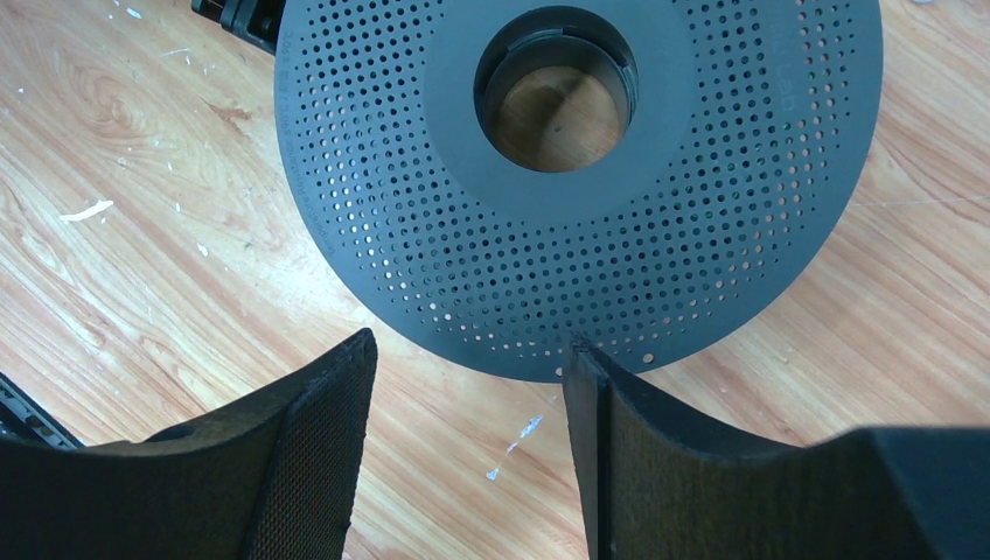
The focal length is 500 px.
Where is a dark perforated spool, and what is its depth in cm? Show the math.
Pixel: (493, 263)
Opposite edges: (293, 190), (851, 190)
Apparent size = 851 - 293 = 558 px
Physical size: about 18.2 cm
Depth = focal length * physical size / apparent size = 500 * 18.2 / 558 = 16.3 cm
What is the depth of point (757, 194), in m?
0.157
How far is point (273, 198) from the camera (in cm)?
25.4
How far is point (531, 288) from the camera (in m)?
0.168
